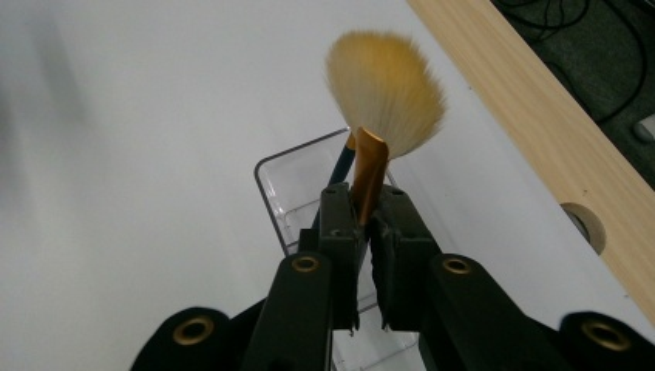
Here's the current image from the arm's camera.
Question: How much deeper does the surface at 479,85 sit in the image than the surface at 132,158? [inches]
Answer: 2.4

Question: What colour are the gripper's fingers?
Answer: Black

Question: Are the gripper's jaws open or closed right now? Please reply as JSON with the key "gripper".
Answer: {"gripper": "closed"}

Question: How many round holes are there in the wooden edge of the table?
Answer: Just one

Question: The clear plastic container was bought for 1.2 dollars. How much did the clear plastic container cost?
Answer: The clear plastic container cost 1.2 dollars.

Question: Report the depth value at the surface at 550,156. [inches]
Answer: 12.4

Question: The surface at 512,166 and the surface at 546,40: which is further from the camera?
Answer: surface at 546,40

Question: What is the depth value of the fan brush seen at 386,85? [inches]
Answer: 3.3

